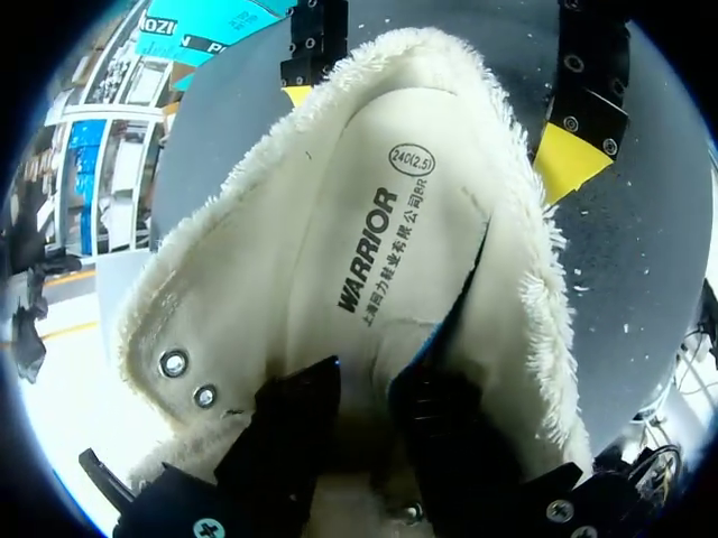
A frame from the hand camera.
Need depth of the printed insole near [369, 246] from the camera.
Roughly 0.090 m from the viewpoint.
What distance separates the spot at pixel [274, 137] from the camera?
Estimated at 0.060 m.
How much distance lies between the spot at pixel [274, 137] and the printed insole near [369, 246], point to point?
I get 0.052 m.
